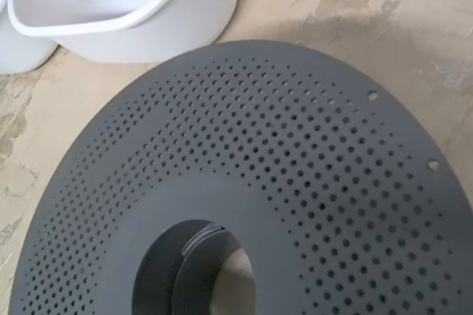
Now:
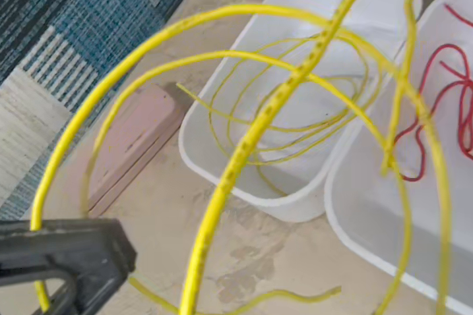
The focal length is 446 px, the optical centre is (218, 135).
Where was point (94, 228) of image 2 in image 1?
moved
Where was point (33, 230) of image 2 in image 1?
moved
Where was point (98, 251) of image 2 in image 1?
moved
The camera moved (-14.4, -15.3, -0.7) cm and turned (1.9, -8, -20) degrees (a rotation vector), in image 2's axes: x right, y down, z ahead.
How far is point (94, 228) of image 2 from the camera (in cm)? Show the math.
Same point in image 1: it moved, so can't triangulate
Depth ≈ 11.7 cm
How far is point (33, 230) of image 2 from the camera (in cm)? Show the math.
Same point in image 1: it moved, so can't triangulate
Depth ≈ 12.0 cm
